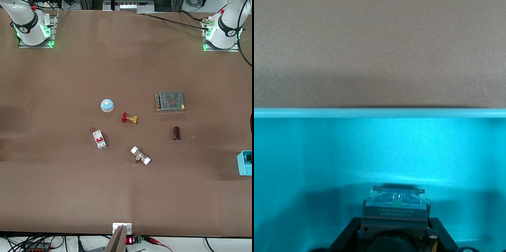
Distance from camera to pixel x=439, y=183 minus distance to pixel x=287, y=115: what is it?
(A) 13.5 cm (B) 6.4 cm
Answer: B
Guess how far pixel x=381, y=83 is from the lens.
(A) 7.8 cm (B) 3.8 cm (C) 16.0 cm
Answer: C
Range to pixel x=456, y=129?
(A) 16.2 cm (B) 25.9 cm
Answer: A
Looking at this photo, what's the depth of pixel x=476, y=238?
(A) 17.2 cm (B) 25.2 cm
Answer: A
